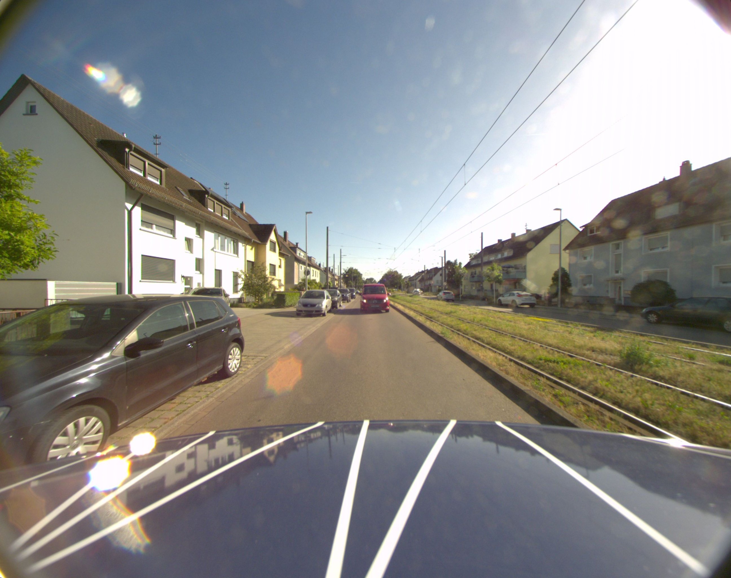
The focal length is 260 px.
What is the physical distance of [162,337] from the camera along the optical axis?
3.23m

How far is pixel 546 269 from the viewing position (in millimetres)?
37070

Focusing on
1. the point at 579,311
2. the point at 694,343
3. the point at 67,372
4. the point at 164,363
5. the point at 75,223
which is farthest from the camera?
the point at 579,311

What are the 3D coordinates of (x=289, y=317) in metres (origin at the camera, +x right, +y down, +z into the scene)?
(-4.18, 1.40, 13.79)

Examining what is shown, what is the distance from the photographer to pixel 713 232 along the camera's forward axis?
1699cm

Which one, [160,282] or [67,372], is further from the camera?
[160,282]

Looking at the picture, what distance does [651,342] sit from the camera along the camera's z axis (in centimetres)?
764

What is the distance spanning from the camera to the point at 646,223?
21.7 metres

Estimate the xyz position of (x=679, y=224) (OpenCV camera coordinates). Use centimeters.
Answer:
(2265, -484, 1858)

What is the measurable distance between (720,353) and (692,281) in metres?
18.6

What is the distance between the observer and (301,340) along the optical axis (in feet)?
27.5

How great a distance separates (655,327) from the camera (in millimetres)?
11747

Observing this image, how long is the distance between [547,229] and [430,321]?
125 feet

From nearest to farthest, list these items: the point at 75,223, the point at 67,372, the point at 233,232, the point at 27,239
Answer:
the point at 67,372 → the point at 27,239 → the point at 75,223 → the point at 233,232

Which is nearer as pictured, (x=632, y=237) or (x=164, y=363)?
(x=164, y=363)

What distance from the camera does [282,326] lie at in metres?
10.9

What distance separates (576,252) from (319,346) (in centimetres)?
3262

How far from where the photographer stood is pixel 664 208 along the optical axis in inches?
812

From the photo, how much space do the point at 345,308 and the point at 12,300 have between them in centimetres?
1657

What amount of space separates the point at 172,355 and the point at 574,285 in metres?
36.0

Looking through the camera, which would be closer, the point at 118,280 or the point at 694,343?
the point at 694,343

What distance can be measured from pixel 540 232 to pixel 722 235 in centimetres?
2453

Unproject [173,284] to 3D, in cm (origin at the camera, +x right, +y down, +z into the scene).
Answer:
(-1175, -48, 1561)
